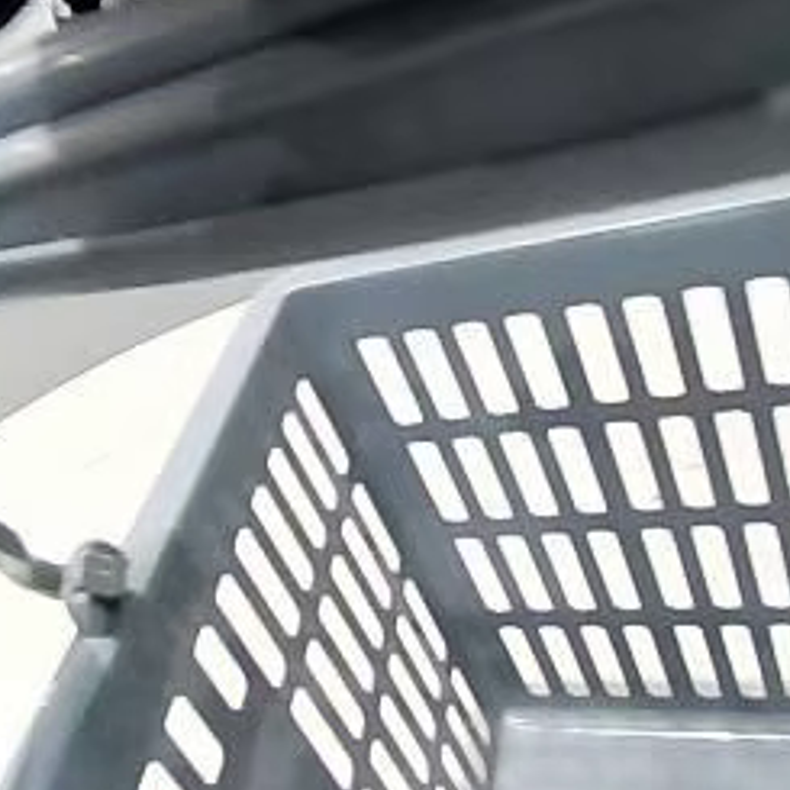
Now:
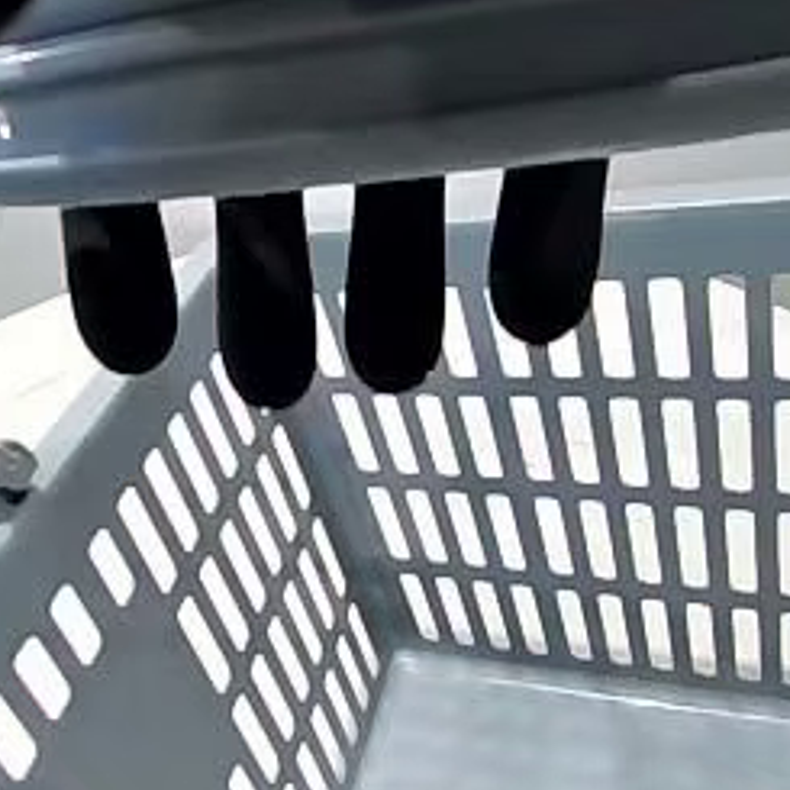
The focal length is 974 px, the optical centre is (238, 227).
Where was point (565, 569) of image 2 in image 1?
[684, 602]
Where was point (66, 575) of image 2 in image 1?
[177, 686]
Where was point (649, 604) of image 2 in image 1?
[780, 629]
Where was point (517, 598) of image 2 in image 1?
[632, 639]
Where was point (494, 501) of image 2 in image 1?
[598, 538]
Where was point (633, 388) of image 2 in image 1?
[742, 400]
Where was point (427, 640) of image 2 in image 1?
[535, 695]
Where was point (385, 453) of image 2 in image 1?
[472, 499]
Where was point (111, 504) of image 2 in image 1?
[210, 598]
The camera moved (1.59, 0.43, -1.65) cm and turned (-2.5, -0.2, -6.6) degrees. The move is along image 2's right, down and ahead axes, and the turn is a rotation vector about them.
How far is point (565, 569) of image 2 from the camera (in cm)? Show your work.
Match in image 1: (684, 602)
Lens distortion: small
Without the rotation = (684, 602) rotated by (2.5, 0.2, 6.6) degrees = (638, 602)
Parallax in x = 638 - 565 = 73 px
Pixels from centre = 638 - 238 = 400 px
Depth = (focal length × move right - pixels from centre × move ahead) / parallax = (974 × 1.59 - 400 × (-1.65)) / 73 = (1548.66 - (-660)) / 73 = 2208.66 / 73 = 30.3 cm
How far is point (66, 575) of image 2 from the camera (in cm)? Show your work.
Match in image 1: (177, 686)
Lens distortion: small
Without the rotation = (177, 686) rotated by (2.5, 0.2, 6.6) degrees = (133, 625)
Parallax in x = 133 - 66 = 67 px
Pixels from centre = 133 - 238 = -105 px
Depth = (focal length × move right - pixels from centre × move ahead) / parallax = (974 × 1.59 - (-105) × (-1.65)) / 67 = (1548.66 - 173.25) / 67 = 1375.41 / 67 = 20.5 cm
